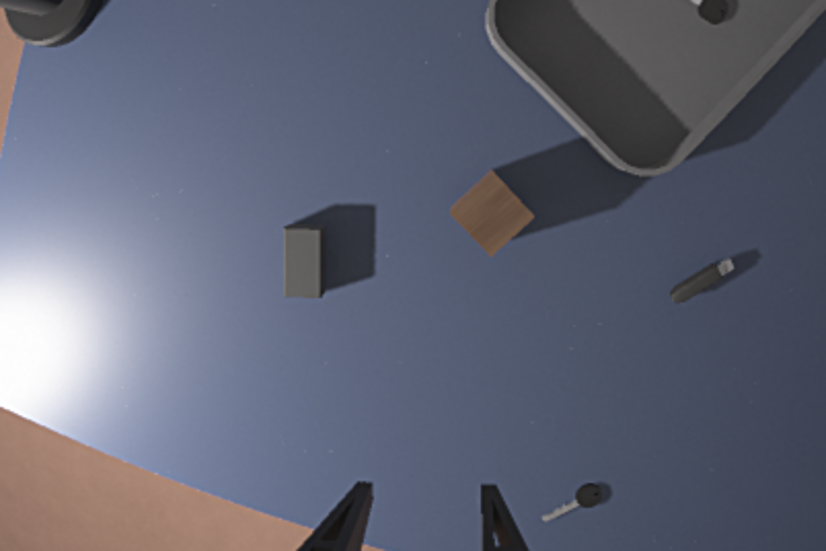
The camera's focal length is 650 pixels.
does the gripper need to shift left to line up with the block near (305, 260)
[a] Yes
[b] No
a
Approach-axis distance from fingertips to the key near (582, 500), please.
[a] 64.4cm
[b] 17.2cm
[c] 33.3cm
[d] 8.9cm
c
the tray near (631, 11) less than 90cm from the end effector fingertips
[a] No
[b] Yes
b
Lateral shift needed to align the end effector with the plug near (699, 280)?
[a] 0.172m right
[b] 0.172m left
a
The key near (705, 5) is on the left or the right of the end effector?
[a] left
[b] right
b
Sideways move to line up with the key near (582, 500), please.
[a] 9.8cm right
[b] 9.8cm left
a
